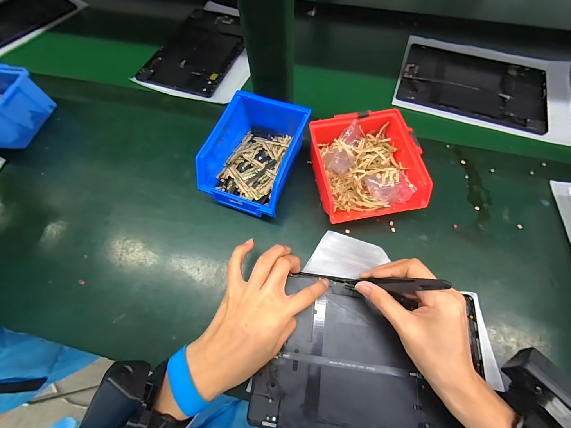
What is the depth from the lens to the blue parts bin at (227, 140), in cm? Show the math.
Opposite edges: (268, 98), (227, 206)
Physical size across the view ≈ 15.7 cm
Size in the image = √((268 - 227)² + (206 - 98)²) = 116 px
Focal length ≈ 250 px
Depth = focal length · physical size / size in the image = 250 · 15.7 / 116 = 33.8 cm
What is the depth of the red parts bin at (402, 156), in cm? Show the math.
Opposite edges: (313, 171), (422, 152)
Physical size across the view ≈ 14.6 cm
Size in the image = √((422 - 313)² + (171 - 152)²) = 111 px
Depth = focal length · physical size / size in the image = 250 · 14.6 / 111 = 32.9 cm
